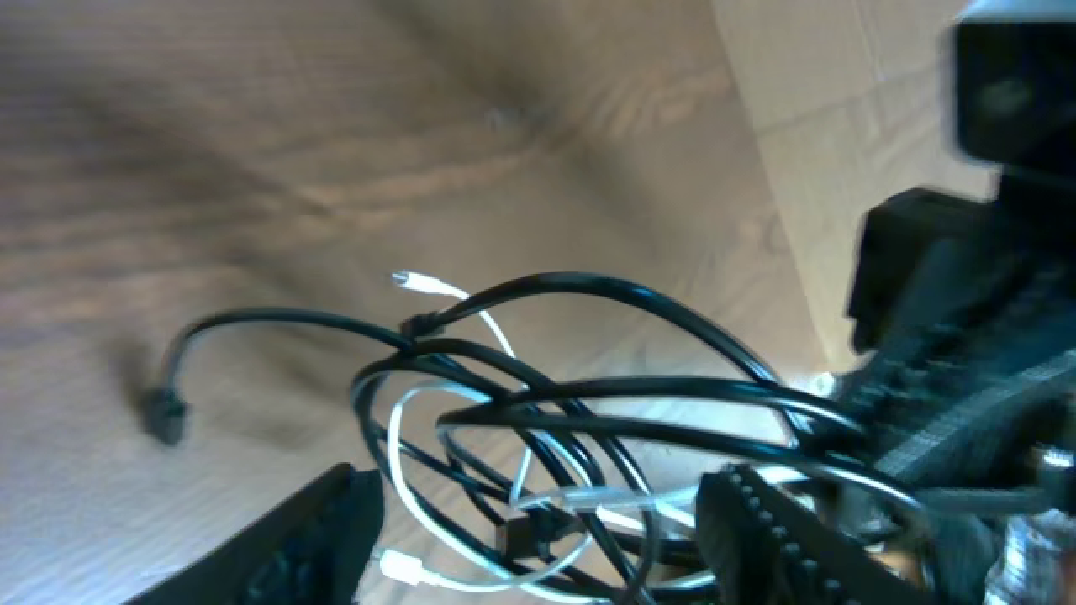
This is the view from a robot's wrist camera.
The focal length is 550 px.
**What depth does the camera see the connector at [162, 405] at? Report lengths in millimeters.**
233mm

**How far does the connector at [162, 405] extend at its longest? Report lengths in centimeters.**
2.3cm

